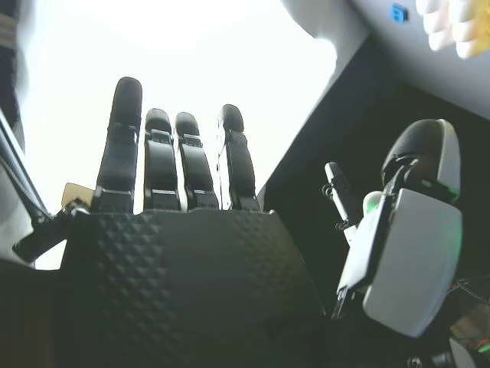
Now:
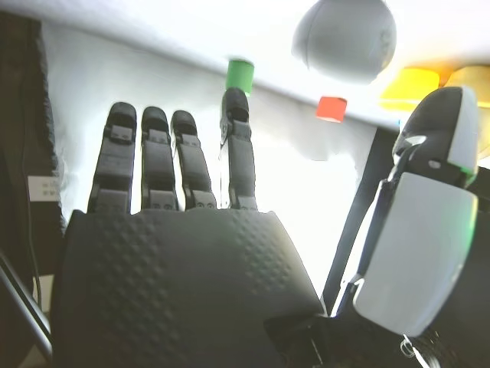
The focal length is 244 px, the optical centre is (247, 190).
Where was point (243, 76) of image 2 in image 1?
out of view
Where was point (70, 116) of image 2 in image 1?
out of view
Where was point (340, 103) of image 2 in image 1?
out of view
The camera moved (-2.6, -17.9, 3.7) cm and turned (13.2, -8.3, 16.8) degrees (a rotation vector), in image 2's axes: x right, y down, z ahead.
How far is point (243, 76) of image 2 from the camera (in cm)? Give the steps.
Same point in image 1: out of view, so can't triangulate
Estimated depth ≈ 21.8 cm
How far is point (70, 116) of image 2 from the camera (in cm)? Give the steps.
Same point in image 1: out of view, so can't triangulate
Estimated depth ≈ 24.9 cm
